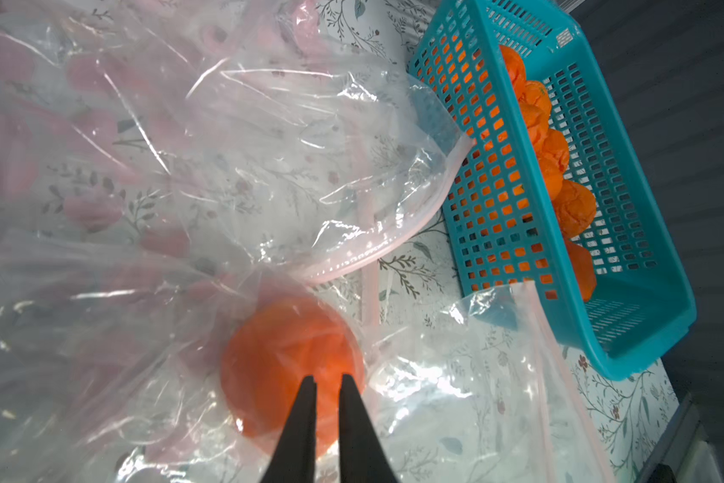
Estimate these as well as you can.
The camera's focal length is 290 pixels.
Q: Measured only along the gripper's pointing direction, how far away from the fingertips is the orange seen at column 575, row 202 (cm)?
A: 24.7 centimetres
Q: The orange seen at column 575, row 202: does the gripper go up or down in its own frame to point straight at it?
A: down
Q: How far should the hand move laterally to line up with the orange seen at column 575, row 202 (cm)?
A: right 28.9 centimetres
